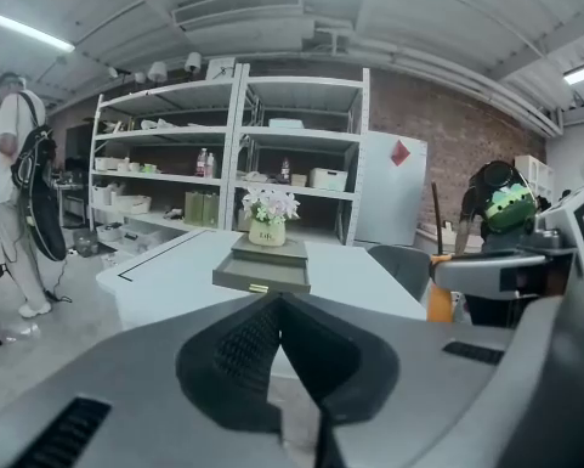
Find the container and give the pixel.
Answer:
[264, 274]

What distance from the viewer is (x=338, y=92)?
1.220 meters

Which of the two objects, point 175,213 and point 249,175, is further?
point 175,213

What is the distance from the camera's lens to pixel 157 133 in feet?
4.033

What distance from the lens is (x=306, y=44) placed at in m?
1.386

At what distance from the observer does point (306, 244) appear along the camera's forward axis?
848mm

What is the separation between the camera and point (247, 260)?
0.573m

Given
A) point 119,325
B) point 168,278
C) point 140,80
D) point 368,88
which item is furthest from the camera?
point 140,80

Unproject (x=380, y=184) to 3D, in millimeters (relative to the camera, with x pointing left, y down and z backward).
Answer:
(-670, -355, -1283)

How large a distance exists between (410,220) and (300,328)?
1559 mm

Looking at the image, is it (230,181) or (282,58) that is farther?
(282,58)

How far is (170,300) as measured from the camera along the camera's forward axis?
0.329 m

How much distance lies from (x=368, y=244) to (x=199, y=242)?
3.986ft

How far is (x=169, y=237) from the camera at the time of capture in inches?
69.70

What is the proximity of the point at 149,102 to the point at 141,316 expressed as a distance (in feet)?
7.491

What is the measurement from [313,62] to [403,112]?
116.9 cm

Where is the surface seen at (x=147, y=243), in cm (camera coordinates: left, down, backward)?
(144.4, 14.4, -154.1)

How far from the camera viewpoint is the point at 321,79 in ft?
3.489
